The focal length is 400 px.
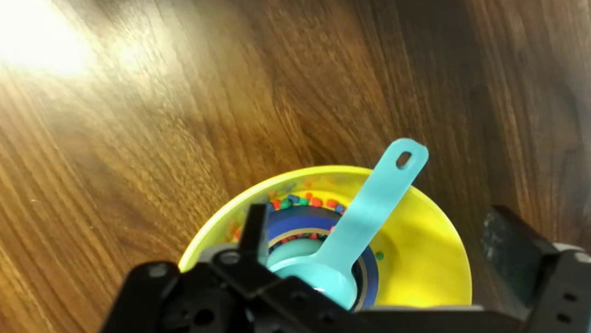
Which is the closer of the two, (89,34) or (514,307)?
(89,34)

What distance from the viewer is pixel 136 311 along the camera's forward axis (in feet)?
0.300

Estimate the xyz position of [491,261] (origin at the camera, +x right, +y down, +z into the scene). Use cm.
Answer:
(7.5, 3.6, 15.0)

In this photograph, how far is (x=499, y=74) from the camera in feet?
0.935

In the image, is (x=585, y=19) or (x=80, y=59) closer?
(x=80, y=59)

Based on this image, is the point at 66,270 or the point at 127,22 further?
the point at 66,270

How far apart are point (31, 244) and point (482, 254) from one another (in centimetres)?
32.3

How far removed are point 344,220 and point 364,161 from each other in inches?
3.02

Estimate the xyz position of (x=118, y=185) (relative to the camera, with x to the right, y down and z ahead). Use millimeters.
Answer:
(-114, 12, 259)

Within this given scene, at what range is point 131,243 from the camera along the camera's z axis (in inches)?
10.53

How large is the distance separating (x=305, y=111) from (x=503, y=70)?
0.146 metres

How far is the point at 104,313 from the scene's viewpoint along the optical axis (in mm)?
274

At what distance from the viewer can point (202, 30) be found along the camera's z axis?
0.248m

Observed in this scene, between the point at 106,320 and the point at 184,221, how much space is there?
183mm

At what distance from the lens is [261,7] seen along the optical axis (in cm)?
25.1

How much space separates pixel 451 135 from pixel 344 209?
0.311ft

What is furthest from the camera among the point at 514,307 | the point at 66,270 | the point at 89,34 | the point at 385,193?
the point at 514,307

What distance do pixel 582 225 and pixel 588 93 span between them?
0.350 feet

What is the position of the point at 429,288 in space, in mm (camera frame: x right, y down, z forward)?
(87, 80, 259)

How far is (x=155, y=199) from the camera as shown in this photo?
26.4cm

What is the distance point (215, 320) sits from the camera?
11.4cm

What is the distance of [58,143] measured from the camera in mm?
248

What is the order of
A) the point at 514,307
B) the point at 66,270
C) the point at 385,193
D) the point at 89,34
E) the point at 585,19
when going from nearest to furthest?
the point at 385,193 < the point at 89,34 < the point at 66,270 < the point at 585,19 < the point at 514,307
